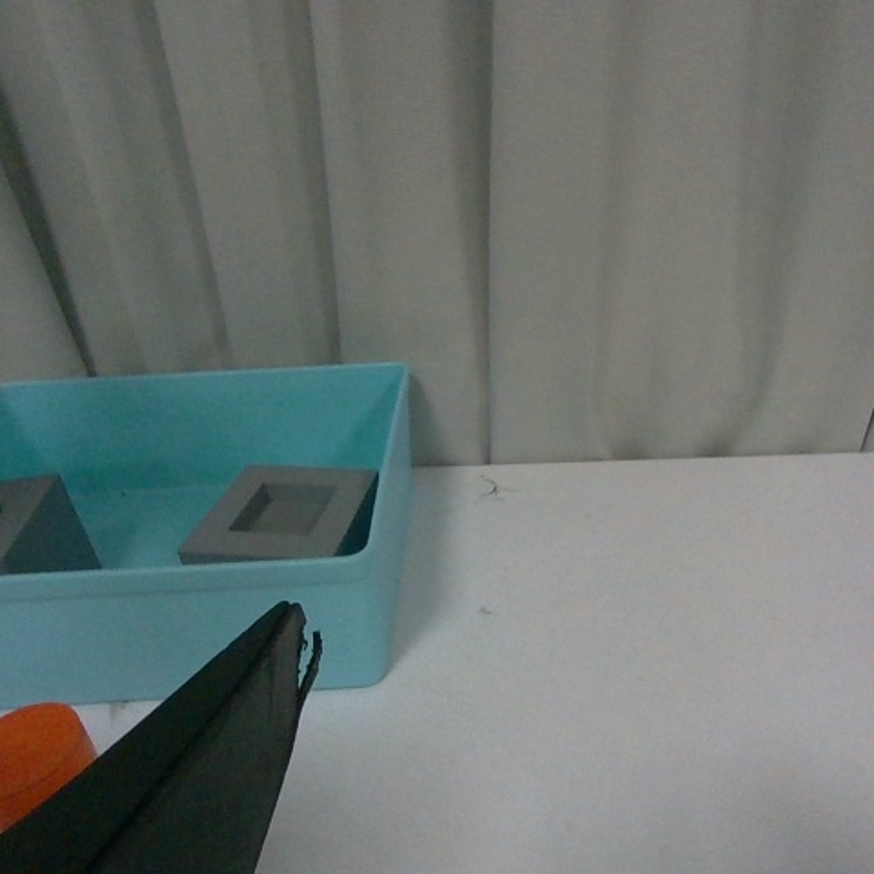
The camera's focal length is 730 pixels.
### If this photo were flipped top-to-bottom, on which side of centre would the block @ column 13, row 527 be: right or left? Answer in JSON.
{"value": "left"}

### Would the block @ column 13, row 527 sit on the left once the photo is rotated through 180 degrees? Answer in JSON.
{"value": "no"}

